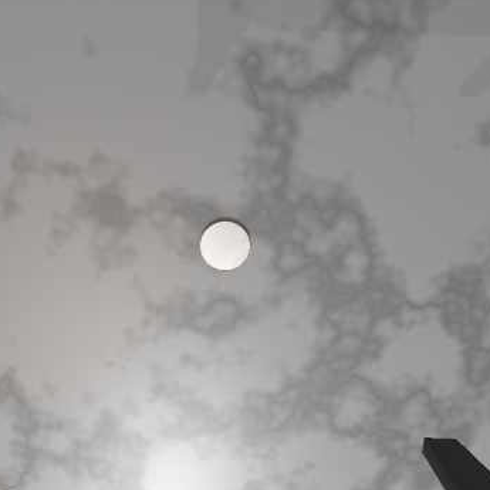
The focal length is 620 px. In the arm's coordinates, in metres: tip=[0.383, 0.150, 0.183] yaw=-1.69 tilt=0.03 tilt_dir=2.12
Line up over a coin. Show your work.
Coin: at (225, 245)
Where the gripper would land: (212, 250)
Gap right in the picture ~ 0.007 m
Gap up in the picture ~ 0.003 m
Picture right, in the arm's axes = (cos(yaw), sin(yaw)) = (cos(-1.69), sin(-1.69)) = (-0.119, -0.993)
Picture up, in the arm's axes = (-sin(yaw), cos(yaw)) = (0.993, -0.119)
Move = gap right * picture right + gap up * picture up = 0.007 * (-0.119, -0.993) + 0.003 * (0.993, -0.119) = (0.002, -0.007) m
New position = tip + move = (0.383, 0.150) + (0.002, -0.007) = (0.385, 0.143) m
Distance to move = sqrt(0.002**2 + (-0.007)**2) = 0.007 m
Lined up to begin with (within 0.02 m)? 0.007 < 0.02, so yes
